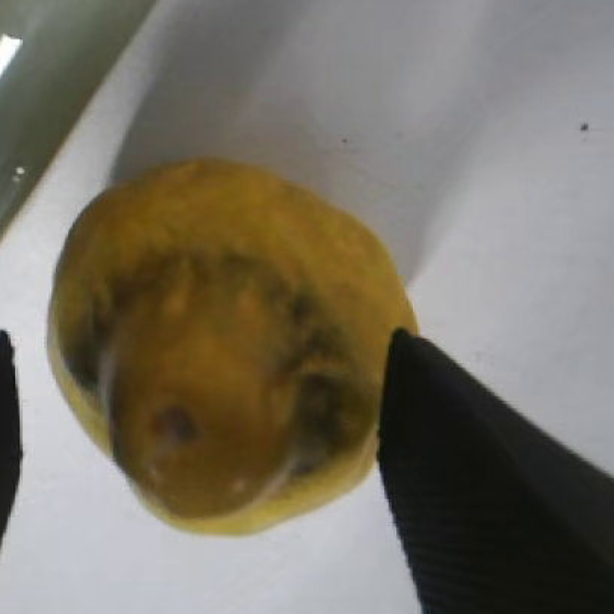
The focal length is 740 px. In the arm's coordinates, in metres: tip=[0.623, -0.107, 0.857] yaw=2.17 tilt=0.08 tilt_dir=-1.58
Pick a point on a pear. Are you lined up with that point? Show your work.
Pear: pixel (227, 344)
Spot straight below the gripper: (200, 379)
Offset right in the picture ≈ 0.005 m
Offset up in the picture ≈ 0.010 m
Picture right, in the arm's axes = (cos(yaw), sin(yaw)) = (cos(2.17), sin(2.17)) = (-0.564, 0.826)
Picture up, in the arm's axes = (-sin(yaw), cos(yaw)) = (-0.826, -0.564)
Move = offset right × picture right + offset up × picture up = 0.005 × (-0.564, 0.826) + 0.010 × (-0.826, -0.564) = (-0.011, -0.002) m
New position = tip + move = (0.623, -0.107) + (-0.011, -0.002) = (0.612, -0.109) m
Length of the move = √((-0.011)² + (-0.002)²) = 0.011 m
Lined up (within 0.02 m)? 0.011 < 0.02, so yes
